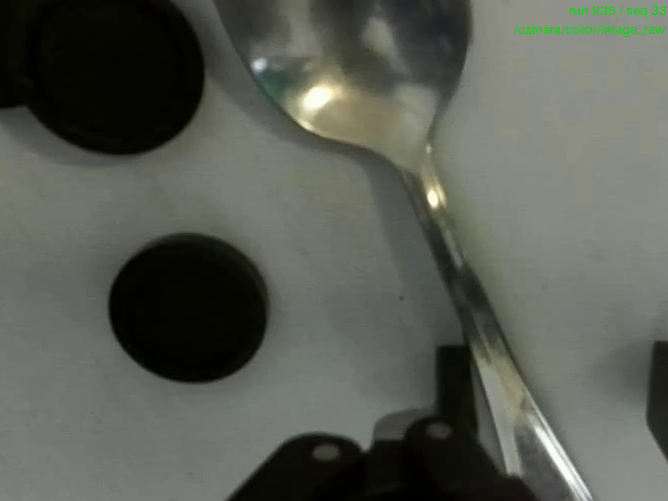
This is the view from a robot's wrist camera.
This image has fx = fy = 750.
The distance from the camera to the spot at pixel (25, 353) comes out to 6.6in.
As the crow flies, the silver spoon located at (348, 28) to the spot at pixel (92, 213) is 2.5in.
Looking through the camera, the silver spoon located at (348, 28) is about 5.3in away.
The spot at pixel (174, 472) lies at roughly 6.9in from the camera.
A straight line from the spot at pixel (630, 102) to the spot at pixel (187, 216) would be 3.6in long.
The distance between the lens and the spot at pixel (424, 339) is 6.3in.
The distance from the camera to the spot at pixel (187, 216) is 6.1in.
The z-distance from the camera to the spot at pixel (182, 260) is 6.0in.
